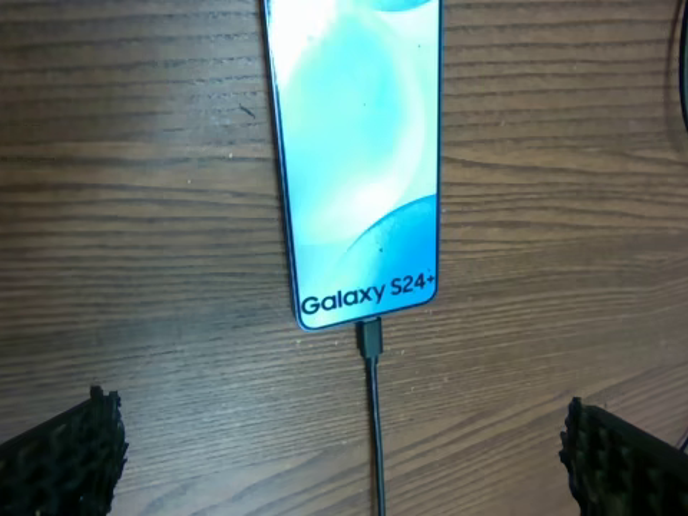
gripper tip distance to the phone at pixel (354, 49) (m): 0.149
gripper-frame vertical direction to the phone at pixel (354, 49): up
